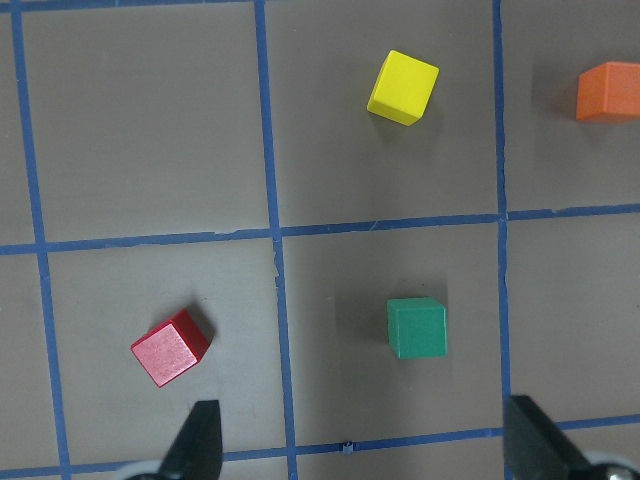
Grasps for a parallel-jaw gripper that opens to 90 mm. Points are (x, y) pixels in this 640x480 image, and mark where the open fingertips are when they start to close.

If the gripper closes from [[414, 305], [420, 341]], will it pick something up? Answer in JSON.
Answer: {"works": false, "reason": "too_narrow"}

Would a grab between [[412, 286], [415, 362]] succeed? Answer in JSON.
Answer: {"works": true}

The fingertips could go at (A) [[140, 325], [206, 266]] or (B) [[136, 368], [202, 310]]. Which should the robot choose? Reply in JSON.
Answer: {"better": "B", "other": "finger_hits_object"}

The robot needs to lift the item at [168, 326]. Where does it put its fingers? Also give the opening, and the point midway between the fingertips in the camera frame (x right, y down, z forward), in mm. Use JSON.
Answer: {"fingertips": [[139, 373], [207, 315]], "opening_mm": 90, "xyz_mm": [-149, 103, 463]}

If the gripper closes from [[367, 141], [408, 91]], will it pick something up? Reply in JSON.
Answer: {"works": false, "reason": "finger_hits_object"}

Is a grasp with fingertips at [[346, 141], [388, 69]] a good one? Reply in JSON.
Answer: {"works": false, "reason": "finger_hits_object"}

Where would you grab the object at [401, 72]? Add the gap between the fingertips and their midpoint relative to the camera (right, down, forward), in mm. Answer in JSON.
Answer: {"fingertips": [[366, 77], [431, 105]], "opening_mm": 71, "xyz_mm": [76, -149, 460]}

